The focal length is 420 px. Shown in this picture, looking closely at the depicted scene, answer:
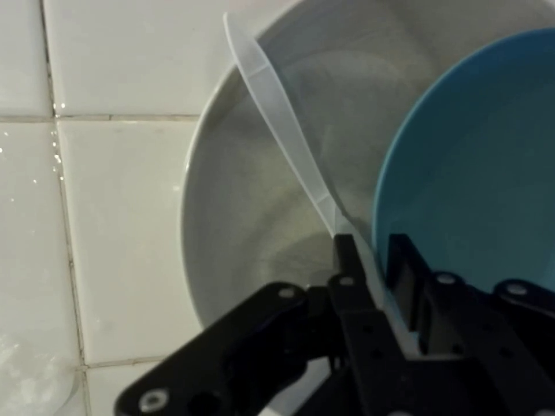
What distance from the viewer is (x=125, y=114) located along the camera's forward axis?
0.594ft

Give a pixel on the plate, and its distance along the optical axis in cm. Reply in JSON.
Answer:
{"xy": [224, 190], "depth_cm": 17.3}

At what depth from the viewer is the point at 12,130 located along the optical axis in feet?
0.57

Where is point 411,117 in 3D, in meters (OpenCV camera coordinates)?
(0.050, -0.033, 0.154)

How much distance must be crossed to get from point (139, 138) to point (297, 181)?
70 millimetres

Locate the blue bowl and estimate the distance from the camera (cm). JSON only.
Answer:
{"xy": [525, 167], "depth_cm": 20.0}

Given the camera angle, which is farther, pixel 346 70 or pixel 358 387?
pixel 346 70

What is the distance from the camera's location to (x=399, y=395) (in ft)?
0.24

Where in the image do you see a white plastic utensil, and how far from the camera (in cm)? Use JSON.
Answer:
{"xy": [285, 121], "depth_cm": 16.5}

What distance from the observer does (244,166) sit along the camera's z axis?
0.579ft

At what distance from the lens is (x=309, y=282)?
0.20 meters

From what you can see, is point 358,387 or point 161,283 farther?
point 161,283

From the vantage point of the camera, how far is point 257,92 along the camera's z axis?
6.21 inches

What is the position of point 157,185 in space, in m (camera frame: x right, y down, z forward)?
(-0.053, -0.010, 0.189)

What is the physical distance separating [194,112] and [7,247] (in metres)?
0.10

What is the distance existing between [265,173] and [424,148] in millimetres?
69

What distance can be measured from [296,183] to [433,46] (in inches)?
3.44

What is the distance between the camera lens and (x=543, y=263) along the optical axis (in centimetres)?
20.9

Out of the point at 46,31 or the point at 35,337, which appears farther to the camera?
the point at 35,337

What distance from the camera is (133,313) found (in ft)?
0.65
